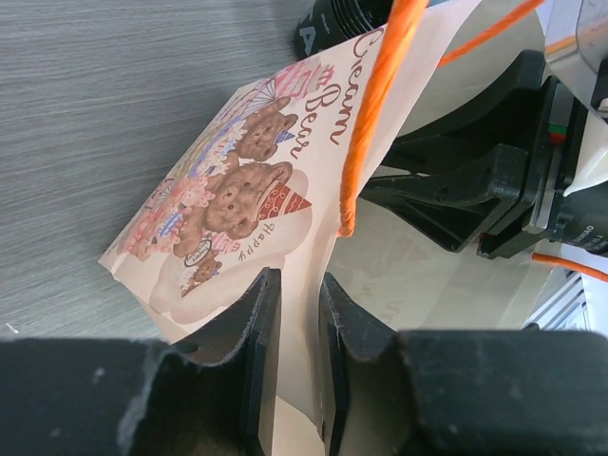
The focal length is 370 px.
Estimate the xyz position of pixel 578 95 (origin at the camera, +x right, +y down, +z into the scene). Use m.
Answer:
(0.083, -0.041, 0.112)

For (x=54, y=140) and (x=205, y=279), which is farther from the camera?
(x=54, y=140)

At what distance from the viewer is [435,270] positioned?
0.263m

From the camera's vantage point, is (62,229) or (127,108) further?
(127,108)

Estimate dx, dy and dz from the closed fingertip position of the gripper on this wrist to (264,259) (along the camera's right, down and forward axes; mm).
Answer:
(-15, -5, 17)

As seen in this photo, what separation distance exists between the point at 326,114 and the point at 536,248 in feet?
0.462

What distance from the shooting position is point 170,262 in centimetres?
22.0

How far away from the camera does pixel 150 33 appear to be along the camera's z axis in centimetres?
34.5

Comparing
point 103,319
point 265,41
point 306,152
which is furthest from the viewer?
point 265,41

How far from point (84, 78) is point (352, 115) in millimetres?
268

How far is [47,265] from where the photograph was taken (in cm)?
30.0

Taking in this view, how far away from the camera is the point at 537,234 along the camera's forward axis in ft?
0.506

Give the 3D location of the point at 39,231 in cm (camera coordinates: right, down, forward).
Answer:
(-21.4, 0.1, 29.8)

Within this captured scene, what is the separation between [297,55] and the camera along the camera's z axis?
1.397ft

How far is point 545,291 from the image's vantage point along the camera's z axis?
0.728m

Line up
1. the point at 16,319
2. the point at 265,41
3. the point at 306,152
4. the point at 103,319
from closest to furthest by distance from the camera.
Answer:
the point at 306,152 → the point at 16,319 → the point at 103,319 → the point at 265,41

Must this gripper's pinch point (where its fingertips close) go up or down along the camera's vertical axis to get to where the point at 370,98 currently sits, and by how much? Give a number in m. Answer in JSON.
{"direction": "up", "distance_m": 0.053}

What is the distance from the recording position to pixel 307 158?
0.178 m

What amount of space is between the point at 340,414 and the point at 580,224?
15.4cm

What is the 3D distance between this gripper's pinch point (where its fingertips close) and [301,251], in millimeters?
10

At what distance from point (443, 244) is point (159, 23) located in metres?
0.325

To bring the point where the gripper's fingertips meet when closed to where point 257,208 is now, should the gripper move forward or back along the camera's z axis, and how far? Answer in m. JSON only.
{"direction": "forward", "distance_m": 0.038}

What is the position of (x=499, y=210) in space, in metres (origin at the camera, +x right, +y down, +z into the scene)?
(0.086, -0.009, 0.164)

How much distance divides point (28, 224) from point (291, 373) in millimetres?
276

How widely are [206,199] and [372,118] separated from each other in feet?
0.484

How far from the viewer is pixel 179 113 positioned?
358 millimetres

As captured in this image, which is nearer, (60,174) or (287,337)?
(287,337)
